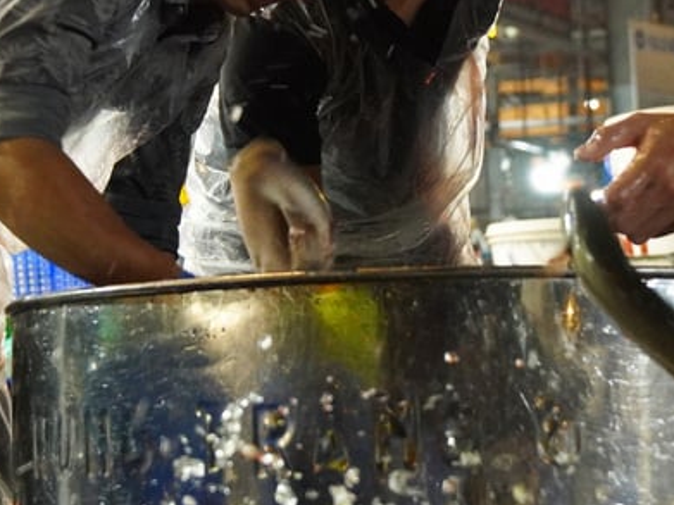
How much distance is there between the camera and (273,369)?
1.94 metres

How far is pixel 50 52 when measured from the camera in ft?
8.22

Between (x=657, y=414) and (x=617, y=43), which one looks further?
(x=617, y=43)

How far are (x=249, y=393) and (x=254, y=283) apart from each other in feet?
0.40

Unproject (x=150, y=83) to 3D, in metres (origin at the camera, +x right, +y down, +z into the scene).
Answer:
(-0.32, -0.29, 3.00)

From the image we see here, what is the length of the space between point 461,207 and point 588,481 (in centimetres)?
241

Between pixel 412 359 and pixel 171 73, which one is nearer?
pixel 412 359

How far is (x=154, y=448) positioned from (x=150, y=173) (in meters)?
1.59

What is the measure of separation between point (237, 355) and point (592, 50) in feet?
35.5

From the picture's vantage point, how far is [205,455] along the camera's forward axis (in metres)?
1.98

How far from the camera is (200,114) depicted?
3351 millimetres

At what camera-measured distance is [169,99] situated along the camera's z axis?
3097mm

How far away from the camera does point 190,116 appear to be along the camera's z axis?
10.9 ft

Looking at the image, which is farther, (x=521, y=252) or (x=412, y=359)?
(x=521, y=252)

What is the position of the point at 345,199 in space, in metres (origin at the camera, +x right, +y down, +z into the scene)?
(0.02, -0.12, 3.93)

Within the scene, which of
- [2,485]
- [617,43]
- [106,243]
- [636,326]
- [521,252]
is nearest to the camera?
[636,326]

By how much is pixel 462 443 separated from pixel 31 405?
603 millimetres

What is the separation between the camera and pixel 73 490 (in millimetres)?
2107

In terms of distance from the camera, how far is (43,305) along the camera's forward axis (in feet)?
7.08

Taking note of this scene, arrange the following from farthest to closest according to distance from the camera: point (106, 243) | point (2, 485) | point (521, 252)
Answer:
point (521, 252)
point (2, 485)
point (106, 243)

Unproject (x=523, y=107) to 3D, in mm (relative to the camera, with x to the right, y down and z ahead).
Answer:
(1484, -1157, 14083)

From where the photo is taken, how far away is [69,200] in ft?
7.89

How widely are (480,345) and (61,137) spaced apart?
0.84 m
